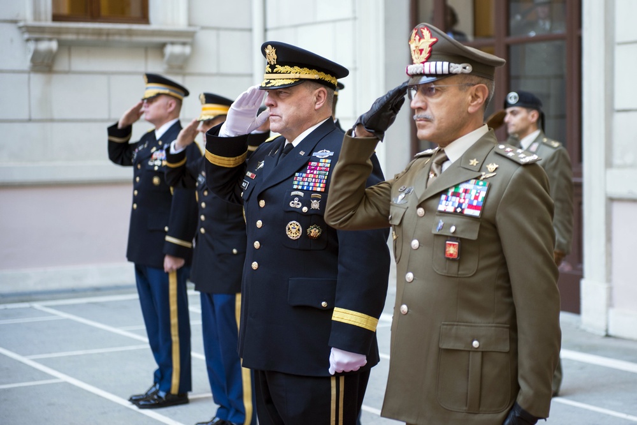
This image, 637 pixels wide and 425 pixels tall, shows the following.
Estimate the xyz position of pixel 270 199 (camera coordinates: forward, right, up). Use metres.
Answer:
(3.13, -0.18, 0.05)

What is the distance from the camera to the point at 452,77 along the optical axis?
2.49 metres

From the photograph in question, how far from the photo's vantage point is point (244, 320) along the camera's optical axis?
3.21 m

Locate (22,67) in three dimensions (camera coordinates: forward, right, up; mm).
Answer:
(9367, -3256, 1588)

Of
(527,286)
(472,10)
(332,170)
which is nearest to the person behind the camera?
(527,286)

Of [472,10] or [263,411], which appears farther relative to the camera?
[472,10]

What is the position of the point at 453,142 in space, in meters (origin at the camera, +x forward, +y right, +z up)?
(2.57, 0.41, 0.21)

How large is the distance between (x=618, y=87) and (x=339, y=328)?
4.79 metres

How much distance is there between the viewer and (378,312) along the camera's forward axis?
2.97 metres

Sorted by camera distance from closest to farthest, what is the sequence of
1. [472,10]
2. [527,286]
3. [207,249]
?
[527,286], [207,249], [472,10]

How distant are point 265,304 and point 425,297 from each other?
2.67 ft

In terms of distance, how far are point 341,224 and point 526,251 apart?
0.60 meters

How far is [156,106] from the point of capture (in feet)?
18.3

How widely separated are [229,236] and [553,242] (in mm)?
2553

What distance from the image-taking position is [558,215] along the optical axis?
5.53 metres

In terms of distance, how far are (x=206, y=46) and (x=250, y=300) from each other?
760cm

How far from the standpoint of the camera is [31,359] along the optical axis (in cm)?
657

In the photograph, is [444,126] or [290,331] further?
[290,331]

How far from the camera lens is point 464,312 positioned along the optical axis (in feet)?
7.91

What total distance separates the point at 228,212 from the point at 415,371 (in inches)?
94.3

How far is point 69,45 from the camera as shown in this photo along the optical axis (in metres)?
9.60

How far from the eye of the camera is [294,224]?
3.05 meters
